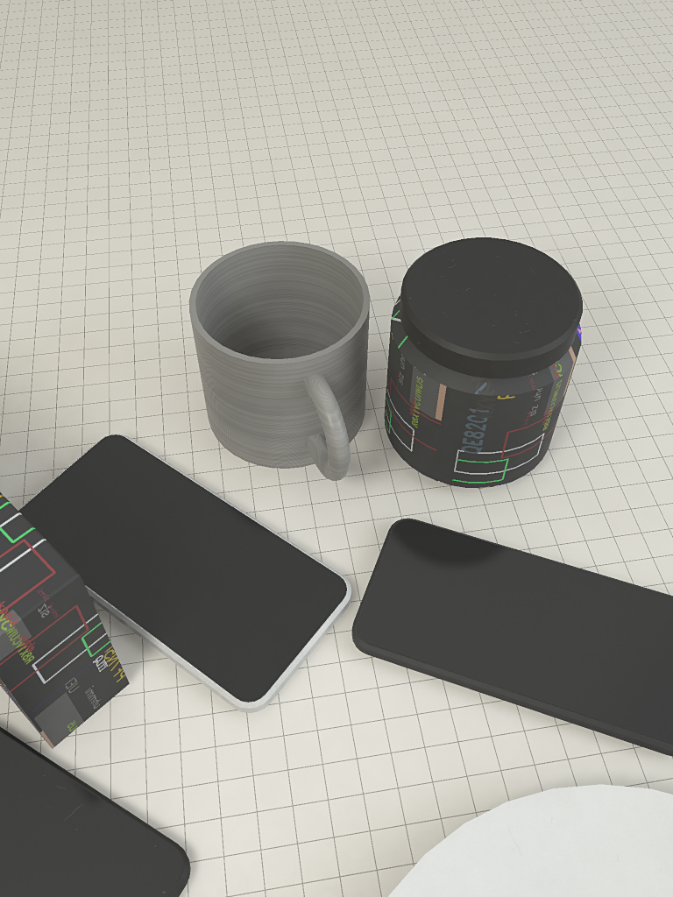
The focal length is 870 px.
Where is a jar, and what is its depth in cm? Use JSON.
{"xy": [480, 360], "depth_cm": 36.1}
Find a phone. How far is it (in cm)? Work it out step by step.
Pixel: (189, 570)
Endpoints: (130, 628), (227, 500)
Apparent size = sqrt((227 - 130)^2 + (628 - 500)^2) = 161 px
Real size ≈ 7.6 cm
Depth = focal length * real size / apparent size = 870 * 7.6 / 161 = 41.1 cm
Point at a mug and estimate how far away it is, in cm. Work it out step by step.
Pixel: (283, 322)
Endpoints: (272, 467), (282, 241)
Apparent size = sqrt((282 - 272)^2 + (467 - 241)^2) = 226 px
Real size ≈ 11.3 cm
Depth = focal length * real size / apparent size = 870 * 11.3 / 226 = 43.5 cm
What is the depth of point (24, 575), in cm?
29.5
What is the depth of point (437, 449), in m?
0.410
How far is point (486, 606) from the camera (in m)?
0.383
